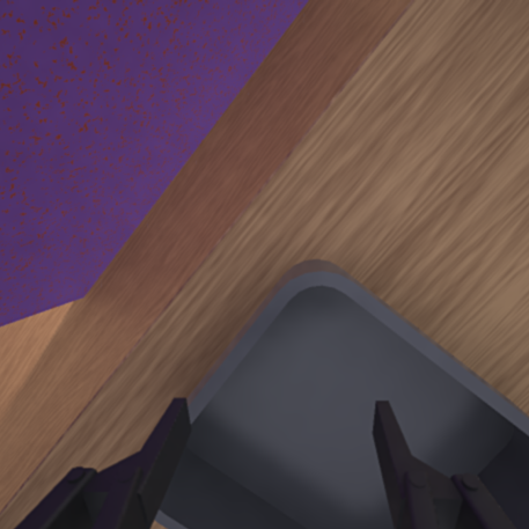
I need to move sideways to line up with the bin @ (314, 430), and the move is 1.6 centimeters to the right.
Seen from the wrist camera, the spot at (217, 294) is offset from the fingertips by 5.4 centimeters to the left.
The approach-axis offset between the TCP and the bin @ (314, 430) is 8.7 centimeters.
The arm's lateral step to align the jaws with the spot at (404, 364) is 8.2 centimeters to the right.
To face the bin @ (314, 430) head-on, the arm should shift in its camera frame down.
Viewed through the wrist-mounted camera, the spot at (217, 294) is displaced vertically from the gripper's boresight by 0.2 centimeters up.
